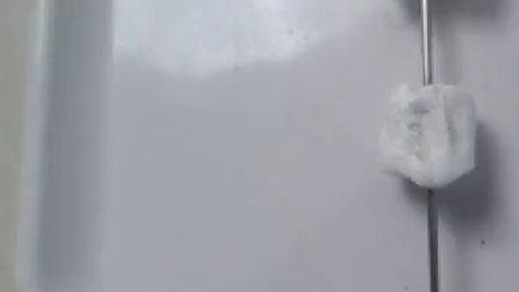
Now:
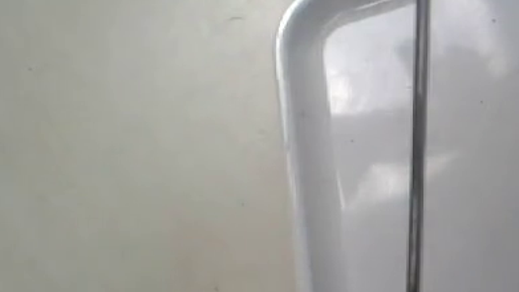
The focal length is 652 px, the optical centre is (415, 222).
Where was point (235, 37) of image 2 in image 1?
out of view
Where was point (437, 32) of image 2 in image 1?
out of view
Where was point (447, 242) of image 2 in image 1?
[255, 119]
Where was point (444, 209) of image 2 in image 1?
[256, 71]
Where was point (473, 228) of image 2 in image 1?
[292, 106]
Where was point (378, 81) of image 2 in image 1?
out of view
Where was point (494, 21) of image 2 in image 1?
out of view
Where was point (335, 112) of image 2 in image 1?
out of view
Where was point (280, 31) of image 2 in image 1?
out of view
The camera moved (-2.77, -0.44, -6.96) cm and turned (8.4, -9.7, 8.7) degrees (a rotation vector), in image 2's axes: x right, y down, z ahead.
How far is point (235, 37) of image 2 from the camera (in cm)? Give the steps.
Same point in image 1: out of view, so can't triangulate
Depth ~ 31.3 cm
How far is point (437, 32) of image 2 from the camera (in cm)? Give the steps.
Same point in image 1: out of view, so can't triangulate
Depth ~ 27.6 cm
